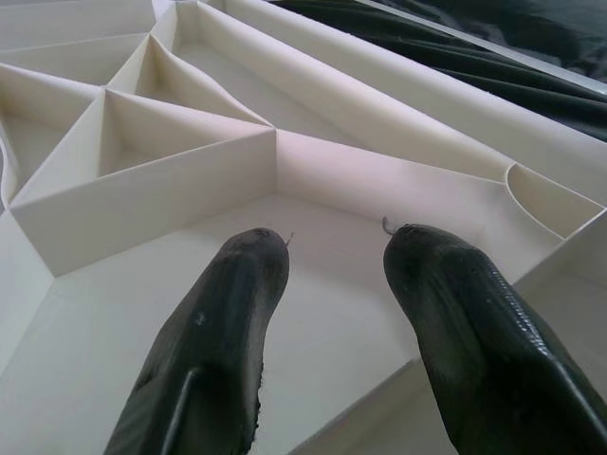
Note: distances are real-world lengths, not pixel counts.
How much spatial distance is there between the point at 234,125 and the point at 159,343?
0.150 m

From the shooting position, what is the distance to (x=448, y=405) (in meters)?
0.070

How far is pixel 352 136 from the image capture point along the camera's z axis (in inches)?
9.84

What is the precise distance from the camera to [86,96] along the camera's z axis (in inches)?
8.52

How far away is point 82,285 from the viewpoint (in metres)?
0.160

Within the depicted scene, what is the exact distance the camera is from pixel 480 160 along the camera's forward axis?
18.5 centimetres

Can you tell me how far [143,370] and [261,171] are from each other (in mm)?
149

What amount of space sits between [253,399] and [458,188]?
0.137 meters

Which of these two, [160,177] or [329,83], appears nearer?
[160,177]

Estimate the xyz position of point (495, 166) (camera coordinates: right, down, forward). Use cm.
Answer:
(8.9, -2.9, 17.9)

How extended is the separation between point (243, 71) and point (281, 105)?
66 mm

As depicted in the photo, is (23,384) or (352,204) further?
(352,204)

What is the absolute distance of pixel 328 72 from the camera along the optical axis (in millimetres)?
250

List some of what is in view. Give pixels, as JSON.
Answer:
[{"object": "ribs", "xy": [142, 189]}]

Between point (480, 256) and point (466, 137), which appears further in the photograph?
point (466, 137)

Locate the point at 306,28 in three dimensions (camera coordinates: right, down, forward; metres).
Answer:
(0.000, -0.166, 0.318)

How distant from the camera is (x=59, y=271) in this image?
16.2 centimetres

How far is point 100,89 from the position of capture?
0.214 meters
